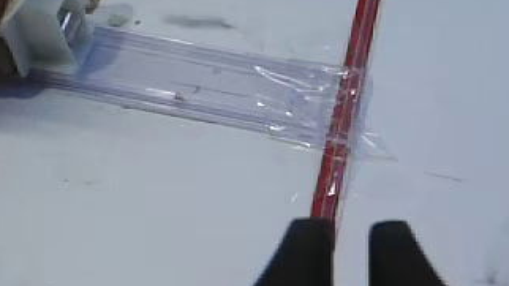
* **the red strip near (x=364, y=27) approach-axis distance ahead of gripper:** 9.7 inches.
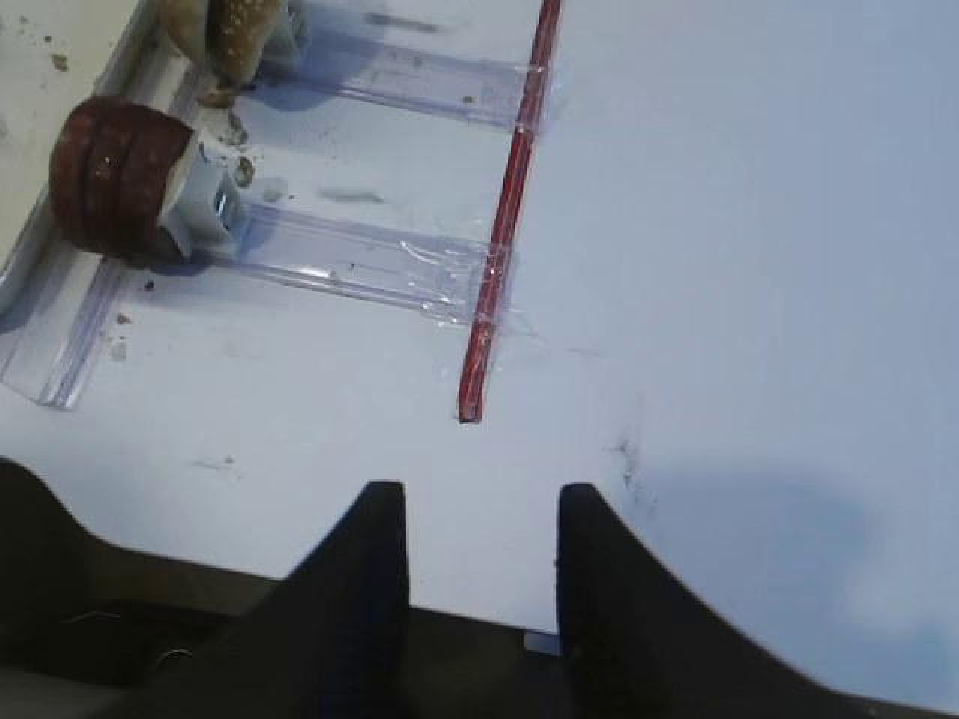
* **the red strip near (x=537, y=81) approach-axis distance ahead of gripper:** 12.0 inches.
